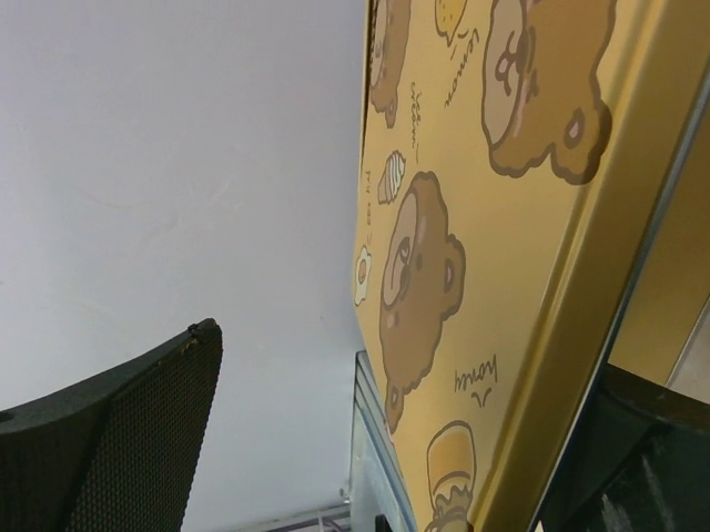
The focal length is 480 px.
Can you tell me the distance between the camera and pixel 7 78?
33.9 cm

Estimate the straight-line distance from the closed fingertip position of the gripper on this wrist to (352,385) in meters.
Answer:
0.46

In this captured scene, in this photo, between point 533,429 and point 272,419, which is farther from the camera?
point 272,419

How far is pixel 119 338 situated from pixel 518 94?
469mm

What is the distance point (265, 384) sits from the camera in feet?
1.79

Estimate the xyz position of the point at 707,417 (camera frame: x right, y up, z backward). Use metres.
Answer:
(0.054, -0.023, -0.072)

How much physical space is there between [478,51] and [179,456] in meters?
0.11

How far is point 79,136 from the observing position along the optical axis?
0.37 metres

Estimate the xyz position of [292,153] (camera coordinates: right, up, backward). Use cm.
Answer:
(-5.5, 9.9, -42.2)

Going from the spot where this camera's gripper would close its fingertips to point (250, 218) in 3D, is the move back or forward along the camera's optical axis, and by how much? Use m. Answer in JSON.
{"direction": "forward", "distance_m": 0.293}

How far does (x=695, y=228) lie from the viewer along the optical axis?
125mm

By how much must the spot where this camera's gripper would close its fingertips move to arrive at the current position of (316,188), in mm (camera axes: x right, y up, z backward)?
(-37, 91, -296)

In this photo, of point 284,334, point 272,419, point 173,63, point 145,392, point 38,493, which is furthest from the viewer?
point 272,419

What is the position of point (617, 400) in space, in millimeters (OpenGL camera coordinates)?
(46, -24, -83)

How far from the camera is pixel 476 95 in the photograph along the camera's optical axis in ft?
0.34

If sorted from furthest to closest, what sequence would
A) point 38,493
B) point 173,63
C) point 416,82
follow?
point 173,63, point 416,82, point 38,493

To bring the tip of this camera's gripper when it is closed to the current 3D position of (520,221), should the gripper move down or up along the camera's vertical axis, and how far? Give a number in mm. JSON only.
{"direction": "up", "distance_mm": 27}

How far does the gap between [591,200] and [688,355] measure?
0.397 ft

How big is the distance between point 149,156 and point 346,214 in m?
0.18

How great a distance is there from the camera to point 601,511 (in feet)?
0.29

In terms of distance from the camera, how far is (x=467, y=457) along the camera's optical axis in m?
0.10

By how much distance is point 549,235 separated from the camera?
7.2cm

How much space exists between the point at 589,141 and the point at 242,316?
0.46m

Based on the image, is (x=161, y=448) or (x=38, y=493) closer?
(x=38, y=493)

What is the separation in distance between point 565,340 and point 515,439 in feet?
0.07

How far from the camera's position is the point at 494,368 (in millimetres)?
88
